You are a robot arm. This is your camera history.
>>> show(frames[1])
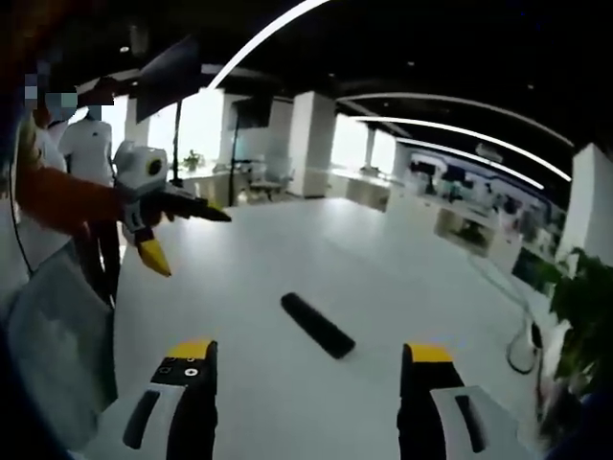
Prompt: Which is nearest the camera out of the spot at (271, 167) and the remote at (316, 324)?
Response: The remote at (316, 324).

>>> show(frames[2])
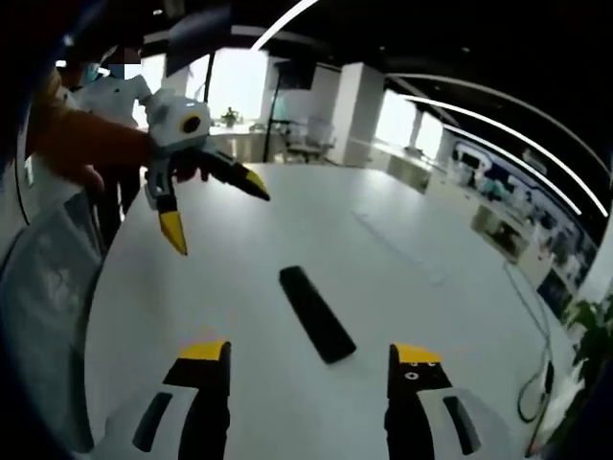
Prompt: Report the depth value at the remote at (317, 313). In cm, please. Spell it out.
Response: Twenty-four centimetres.

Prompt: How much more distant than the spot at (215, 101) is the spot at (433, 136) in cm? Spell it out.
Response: One hundred fifty-one centimetres.

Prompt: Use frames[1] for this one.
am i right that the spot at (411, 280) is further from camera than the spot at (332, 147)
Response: No.

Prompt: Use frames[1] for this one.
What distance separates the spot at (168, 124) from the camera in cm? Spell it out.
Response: Two hundred twenty-seven centimetres.

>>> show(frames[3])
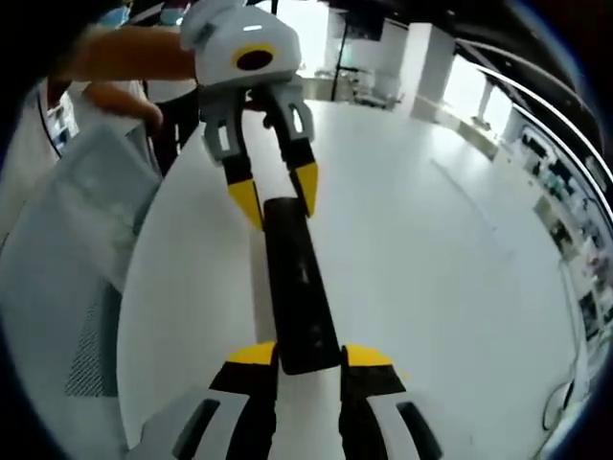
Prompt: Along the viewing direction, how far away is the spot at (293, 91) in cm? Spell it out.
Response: Thirteen centimetres.

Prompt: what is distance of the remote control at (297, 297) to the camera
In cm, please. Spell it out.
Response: Twelve centimetres.

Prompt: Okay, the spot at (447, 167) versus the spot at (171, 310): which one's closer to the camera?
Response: The spot at (171, 310).

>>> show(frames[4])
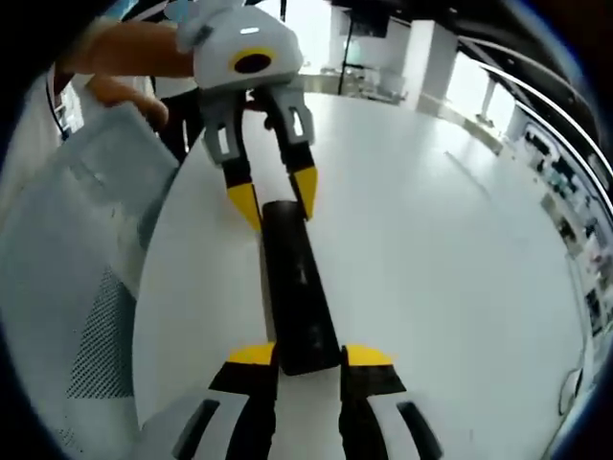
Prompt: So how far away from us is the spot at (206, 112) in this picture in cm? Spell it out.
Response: Twelve centimetres.

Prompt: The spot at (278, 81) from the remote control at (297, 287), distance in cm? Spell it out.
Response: Sixteen centimetres.

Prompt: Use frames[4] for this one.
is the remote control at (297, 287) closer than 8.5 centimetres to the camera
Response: No.

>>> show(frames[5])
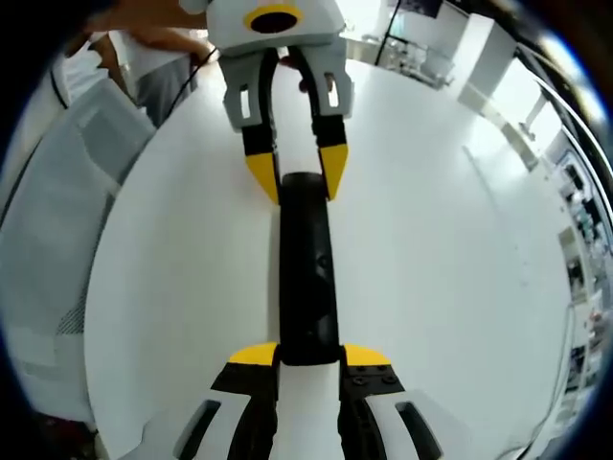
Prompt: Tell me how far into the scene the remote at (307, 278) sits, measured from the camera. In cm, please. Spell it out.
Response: Thirteen centimetres.

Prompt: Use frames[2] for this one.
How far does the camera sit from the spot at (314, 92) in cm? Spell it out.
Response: Three hundred eight centimetres.

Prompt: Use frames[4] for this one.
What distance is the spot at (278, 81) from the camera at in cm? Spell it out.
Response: Twelve centimetres.

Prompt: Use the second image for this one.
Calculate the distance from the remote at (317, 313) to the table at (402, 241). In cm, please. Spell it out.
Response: Thirty-one centimetres.

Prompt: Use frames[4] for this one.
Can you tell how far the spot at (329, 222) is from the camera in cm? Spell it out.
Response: Nineteen centimetres.

